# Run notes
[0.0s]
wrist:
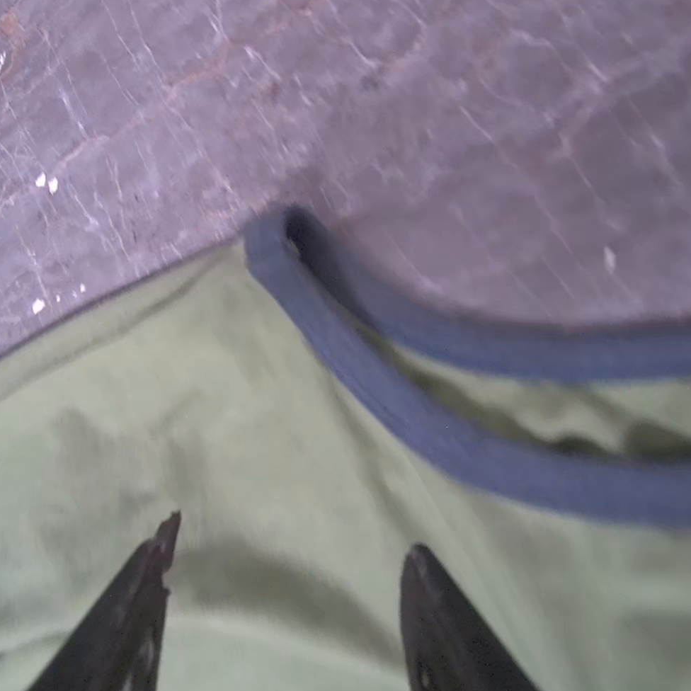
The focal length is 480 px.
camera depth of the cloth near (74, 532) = 0.209 metres
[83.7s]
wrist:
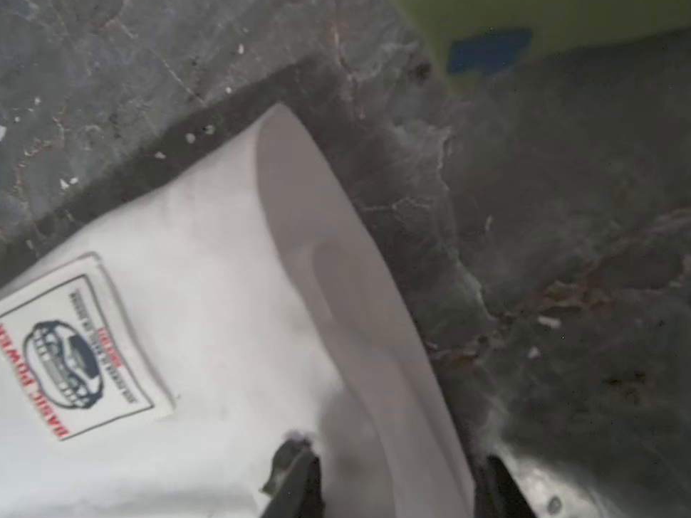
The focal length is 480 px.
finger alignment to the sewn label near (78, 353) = 0.078 metres left and 0.004 metres up
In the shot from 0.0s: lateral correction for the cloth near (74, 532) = 0.090 metres left
